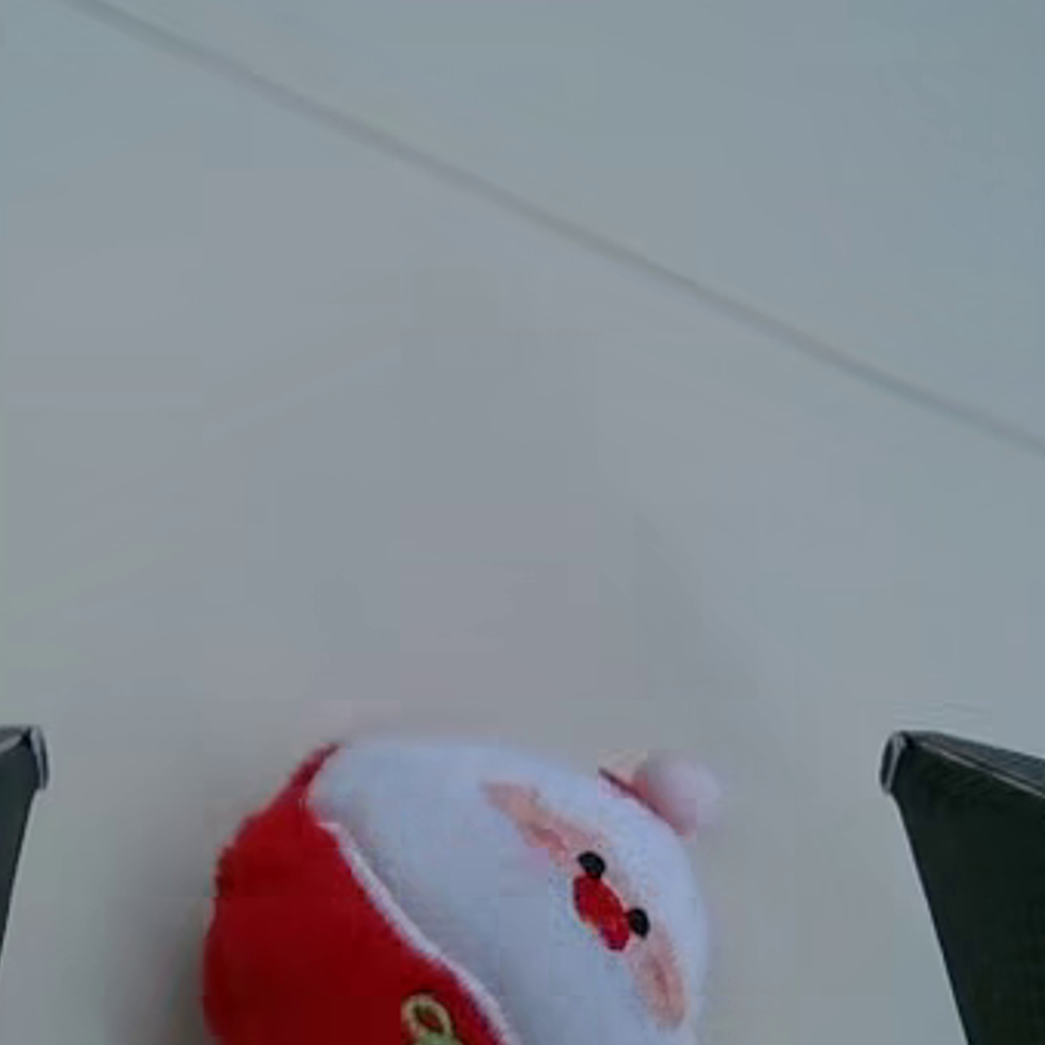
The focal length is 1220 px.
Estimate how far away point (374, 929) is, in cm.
14.6
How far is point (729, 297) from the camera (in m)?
0.339
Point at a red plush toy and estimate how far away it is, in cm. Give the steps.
Position in the image: (451, 966)
Edges: (203, 988), (692, 1027)
Apparent size = √((692 − 203)² + (1027 − 988)²) = 491 px
Real size ≈ 6.1 cm
Distance = focal length × real size / apparent size = 1220 × 6.1 / 491 = 15.2 cm
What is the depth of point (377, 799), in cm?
15.7
